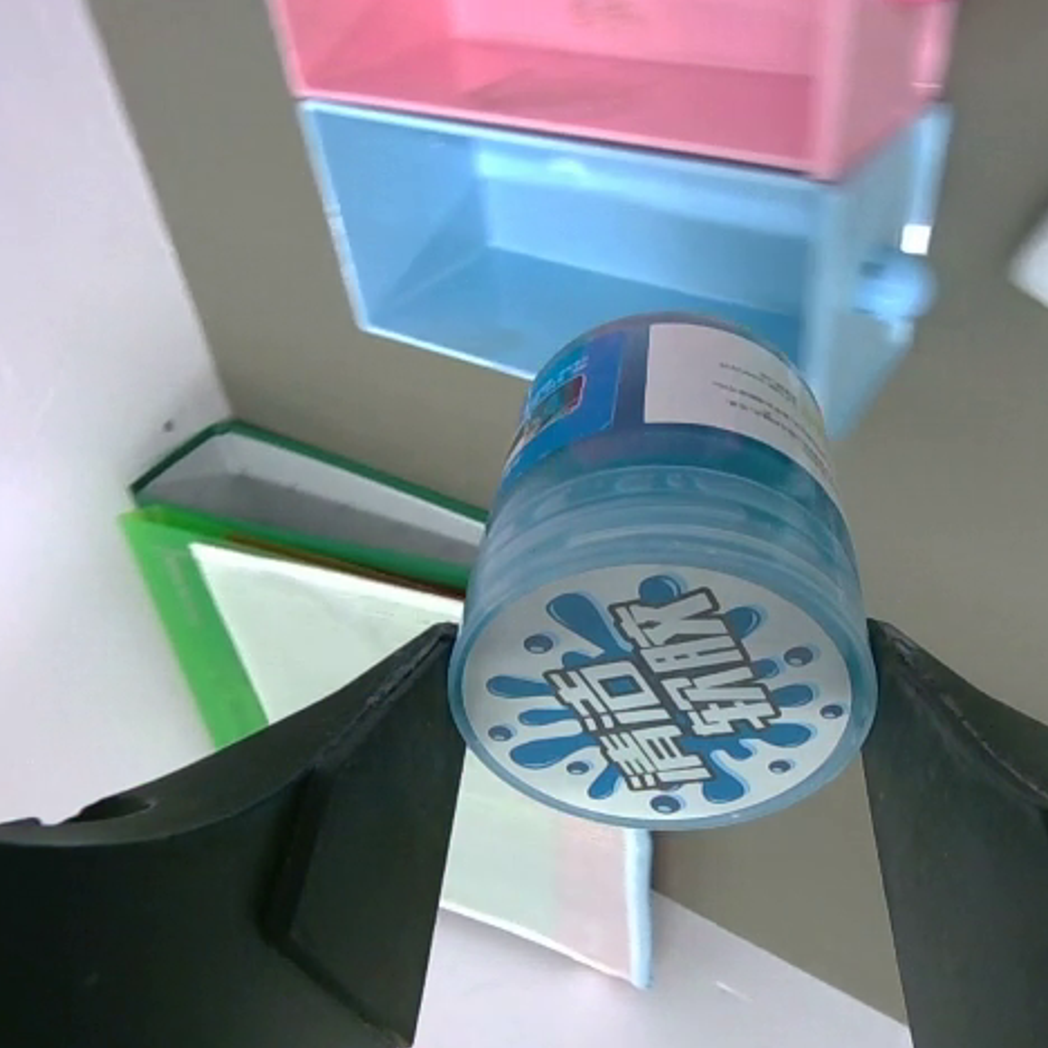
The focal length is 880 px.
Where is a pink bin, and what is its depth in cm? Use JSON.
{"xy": [787, 81], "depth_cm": 24.3}
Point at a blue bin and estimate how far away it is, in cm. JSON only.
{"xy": [493, 245], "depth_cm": 33.6}
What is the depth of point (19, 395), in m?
0.418
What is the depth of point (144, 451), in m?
0.482
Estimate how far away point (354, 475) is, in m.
0.477
